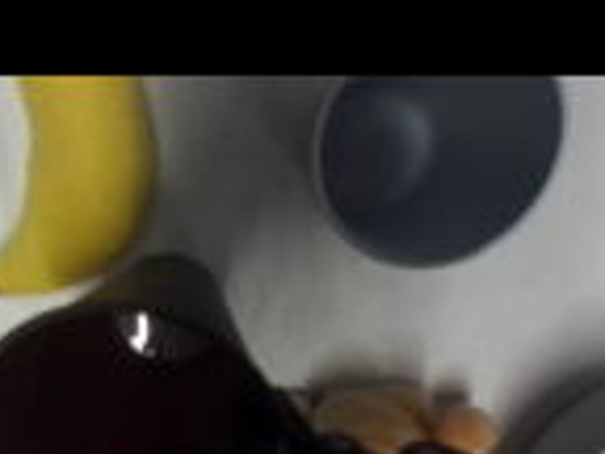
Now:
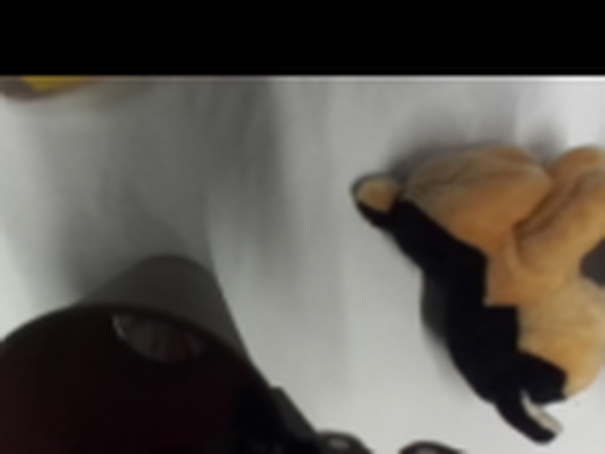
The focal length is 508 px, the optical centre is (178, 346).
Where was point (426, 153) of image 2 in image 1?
[342, 378]
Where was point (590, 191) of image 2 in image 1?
out of view
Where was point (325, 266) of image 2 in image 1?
out of view
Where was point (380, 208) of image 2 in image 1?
hidden
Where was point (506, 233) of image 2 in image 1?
out of view
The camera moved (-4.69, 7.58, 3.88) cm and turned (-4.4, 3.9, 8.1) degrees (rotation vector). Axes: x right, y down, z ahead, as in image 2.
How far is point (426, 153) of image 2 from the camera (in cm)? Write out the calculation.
Same point in image 1: (342, 378)
Lens distortion: small
Corrected for the turn = (342, 378) rotated by (4.4, -3.9, -8.1) degrees = (305, 318)
Parallax in y = 318 − 153 = 165 px
Pixels from centre = 318 − 346 = -28 px
Depth = (focal length × move down − pixels from centre × move ahead) / parallax = (508 × 7.58 − (-28) × 3.88) / 165 = (3850.64 − (-108.64)) / 165 = 3959.28 / 165 = 24.0 cm
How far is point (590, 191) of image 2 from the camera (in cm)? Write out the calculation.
Same point in image 1: out of view, so can't triangulate
Estimated depth ≈ 17.9 cm
